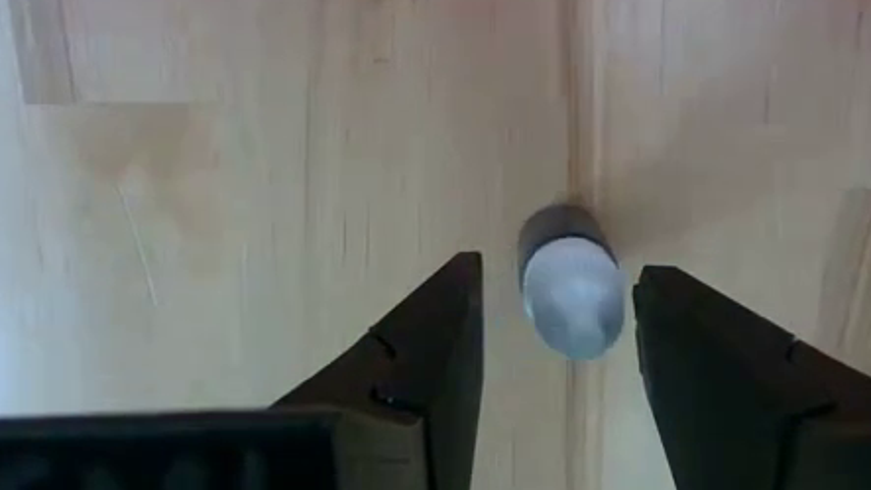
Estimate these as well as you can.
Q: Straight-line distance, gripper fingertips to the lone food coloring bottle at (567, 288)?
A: around 0.6 centimeters
